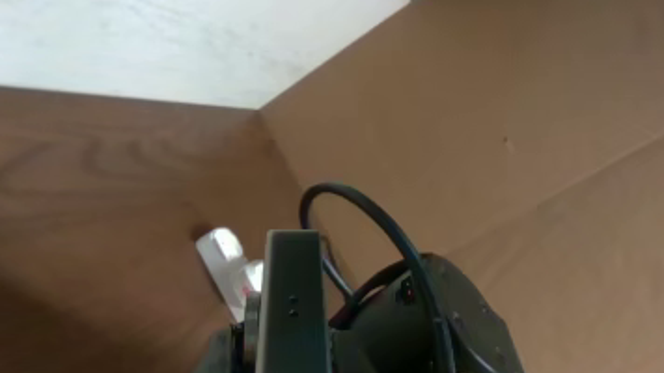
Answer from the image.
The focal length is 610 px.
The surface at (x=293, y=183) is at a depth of 1.16 metres.
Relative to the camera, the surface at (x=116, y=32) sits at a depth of 0.61 metres.
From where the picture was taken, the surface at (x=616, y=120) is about 0.97 metres away.
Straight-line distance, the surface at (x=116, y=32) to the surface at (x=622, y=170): 0.79 metres.
